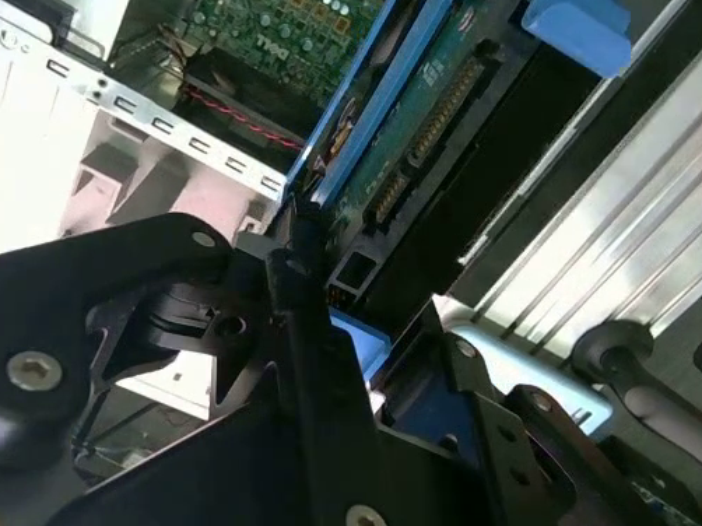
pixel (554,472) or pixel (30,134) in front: pixel (554,472)
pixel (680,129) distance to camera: 19.2 in
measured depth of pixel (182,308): 4.1 in
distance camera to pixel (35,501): 2.4 in
